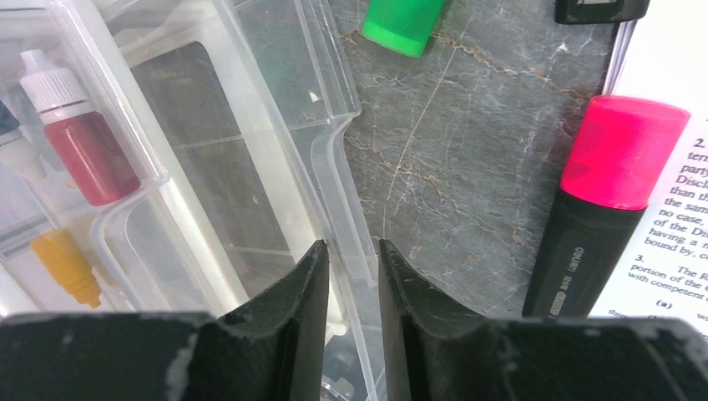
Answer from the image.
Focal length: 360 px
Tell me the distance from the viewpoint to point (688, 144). approx. 0.114 metres
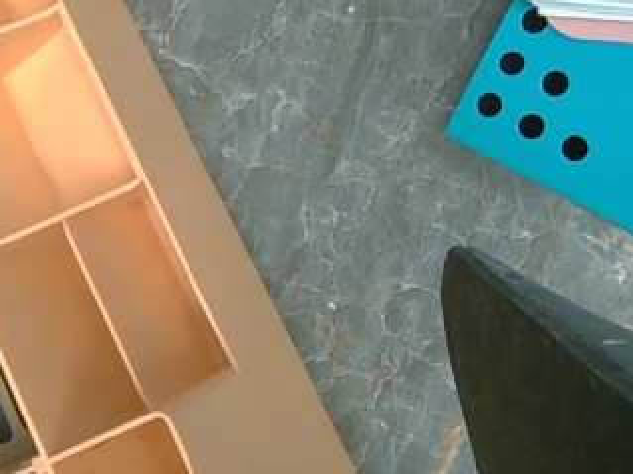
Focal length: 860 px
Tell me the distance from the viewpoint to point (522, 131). approx. 0.287 metres
